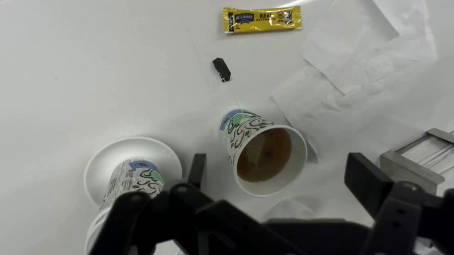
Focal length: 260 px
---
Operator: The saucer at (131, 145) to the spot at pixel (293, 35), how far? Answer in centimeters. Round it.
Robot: The 3D distance between the saucer at (131, 145) and the spot at pixel (293, 35) comes to 26 centimeters.
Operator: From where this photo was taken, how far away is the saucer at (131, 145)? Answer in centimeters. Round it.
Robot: The saucer at (131, 145) has a depth from the camera of 32 centimeters.
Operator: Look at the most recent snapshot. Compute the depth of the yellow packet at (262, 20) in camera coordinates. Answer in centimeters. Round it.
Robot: The camera is separated from the yellow packet at (262, 20) by 33 centimeters.
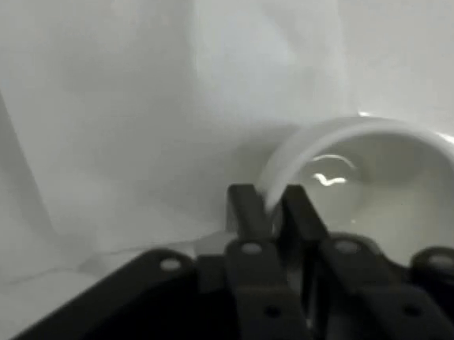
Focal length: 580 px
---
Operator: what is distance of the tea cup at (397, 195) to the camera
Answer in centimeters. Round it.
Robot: The camera is separated from the tea cup at (397, 195) by 21 centimeters.
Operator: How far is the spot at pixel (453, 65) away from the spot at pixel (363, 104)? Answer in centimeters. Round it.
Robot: The estimated distance from the spot at pixel (363, 104) to the spot at pixel (453, 65) is 3 centimeters.
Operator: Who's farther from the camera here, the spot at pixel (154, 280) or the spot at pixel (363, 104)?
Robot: Of the spot at pixel (154, 280) and the spot at pixel (363, 104), the more distant from the viewpoint is the spot at pixel (363, 104).
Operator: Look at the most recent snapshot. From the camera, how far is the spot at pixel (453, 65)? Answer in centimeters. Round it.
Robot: The distance between the lens and the spot at pixel (453, 65) is 21 centimeters.
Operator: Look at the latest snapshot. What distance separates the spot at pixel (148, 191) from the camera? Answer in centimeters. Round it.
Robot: As far as I can tell, the spot at pixel (148, 191) is 21 centimeters from the camera.
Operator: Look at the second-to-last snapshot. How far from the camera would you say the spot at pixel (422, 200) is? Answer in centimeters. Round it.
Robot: Measured from the camera, the spot at pixel (422, 200) is 11 centimeters away.
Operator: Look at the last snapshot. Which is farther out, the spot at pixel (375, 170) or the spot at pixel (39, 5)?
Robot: Out of the spot at pixel (375, 170) and the spot at pixel (39, 5), the one further from the camera is the spot at pixel (375, 170).
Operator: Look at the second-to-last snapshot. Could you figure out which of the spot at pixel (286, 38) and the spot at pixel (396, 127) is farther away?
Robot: When the spot at pixel (286, 38) and the spot at pixel (396, 127) are compared by camera distance, the farther is the spot at pixel (396, 127).
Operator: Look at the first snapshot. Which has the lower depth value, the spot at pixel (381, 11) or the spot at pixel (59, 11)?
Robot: Checking the spot at pixel (381, 11) against the spot at pixel (59, 11), the one with less depth is the spot at pixel (59, 11).
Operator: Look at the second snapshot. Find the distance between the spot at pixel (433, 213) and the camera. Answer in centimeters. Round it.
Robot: The z-distance from the camera to the spot at pixel (433, 213) is 20 centimeters.
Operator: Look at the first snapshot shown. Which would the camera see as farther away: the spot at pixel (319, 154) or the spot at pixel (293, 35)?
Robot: Comparing how far the spot at pixel (319, 154) and the spot at pixel (293, 35) are from the camera, the farther is the spot at pixel (319, 154).
